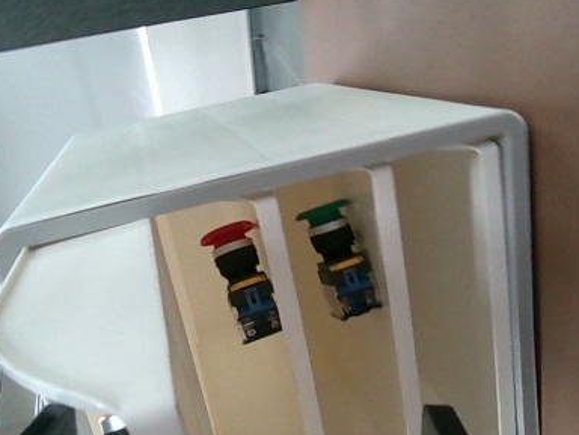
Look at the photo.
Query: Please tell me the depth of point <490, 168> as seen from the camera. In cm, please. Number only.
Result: 33.8
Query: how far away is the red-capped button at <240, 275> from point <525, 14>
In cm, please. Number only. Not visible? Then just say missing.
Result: 22.9
